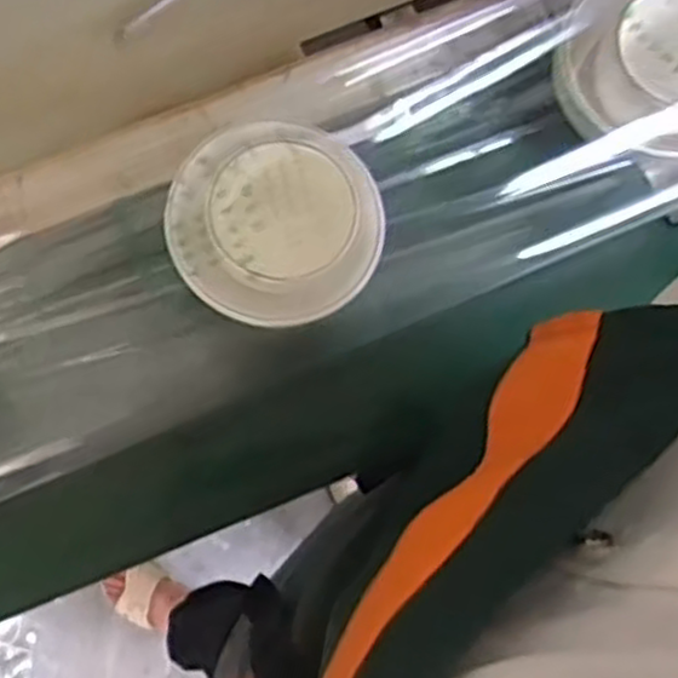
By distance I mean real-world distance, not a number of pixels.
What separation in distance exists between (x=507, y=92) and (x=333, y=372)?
0.177m

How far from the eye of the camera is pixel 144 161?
0.487 metres

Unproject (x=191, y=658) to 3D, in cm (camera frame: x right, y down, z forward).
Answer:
(-20.0, 42.7, 110.3)

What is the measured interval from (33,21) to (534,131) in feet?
1.084

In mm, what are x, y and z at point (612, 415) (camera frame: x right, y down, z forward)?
(86, 26, 298)

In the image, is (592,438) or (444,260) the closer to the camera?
(592,438)

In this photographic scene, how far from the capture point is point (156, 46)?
554 millimetres

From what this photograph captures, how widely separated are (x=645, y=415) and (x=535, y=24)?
25.9 cm

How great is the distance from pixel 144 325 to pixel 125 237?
0.052m

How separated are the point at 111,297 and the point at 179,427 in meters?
0.085

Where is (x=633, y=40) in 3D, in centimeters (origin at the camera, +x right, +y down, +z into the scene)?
(14.9, -15.6, 48.3)

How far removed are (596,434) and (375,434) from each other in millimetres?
212

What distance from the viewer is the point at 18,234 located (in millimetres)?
463

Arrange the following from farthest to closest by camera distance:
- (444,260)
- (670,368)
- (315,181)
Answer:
(444,260)
(315,181)
(670,368)

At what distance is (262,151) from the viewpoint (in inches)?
17.11

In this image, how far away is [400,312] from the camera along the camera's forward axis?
19.77 inches

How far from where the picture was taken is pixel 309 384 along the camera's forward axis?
0.495 meters

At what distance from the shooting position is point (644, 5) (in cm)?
48.6

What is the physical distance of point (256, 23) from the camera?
22.55 inches

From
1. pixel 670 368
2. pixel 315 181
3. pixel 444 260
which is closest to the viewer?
pixel 670 368

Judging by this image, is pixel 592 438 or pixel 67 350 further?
pixel 67 350

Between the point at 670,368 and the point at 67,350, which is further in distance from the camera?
the point at 67,350

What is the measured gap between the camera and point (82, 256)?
0.472 metres
